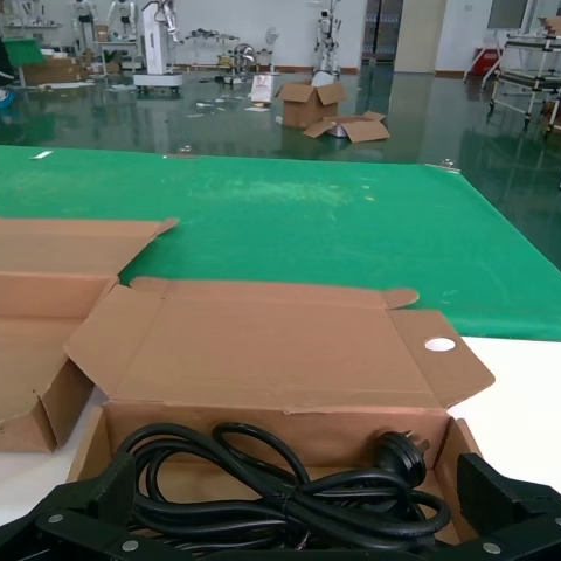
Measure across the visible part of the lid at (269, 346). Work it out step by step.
Physical size ≈ 31.5 cm
Edges: (72, 337), (475, 356)
Apparent size = √((475 − 72)² + (356 − 337)²) = 403 px
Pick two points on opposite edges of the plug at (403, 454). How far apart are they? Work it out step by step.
Physical size ≈ 3.3 cm
Edges: (378, 440), (426, 467)
Apparent size = √((426 − 378)² + (467 − 440)²) = 55 px
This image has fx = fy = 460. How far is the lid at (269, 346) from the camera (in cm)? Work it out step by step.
Distance = focal length × physical size ÷ apparent size = 460 × 31.5 ÷ 403 = 36.0 cm
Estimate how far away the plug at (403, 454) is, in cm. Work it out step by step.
Distance = focal length × physical size ÷ apparent size = 460 × 3.3 ÷ 55 = 27.6 cm
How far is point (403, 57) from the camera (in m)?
5.553
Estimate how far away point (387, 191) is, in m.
0.780
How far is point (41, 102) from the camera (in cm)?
464.5
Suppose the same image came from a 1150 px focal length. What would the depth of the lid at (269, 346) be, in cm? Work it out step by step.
Distance = focal length × physical size ÷ apparent size = 1150 × 31.5 ÷ 403 = 89.9 cm
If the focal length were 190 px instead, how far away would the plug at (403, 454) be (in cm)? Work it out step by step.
Distance = focal length × physical size ÷ apparent size = 190 × 3.3 ÷ 55 = 11.4 cm
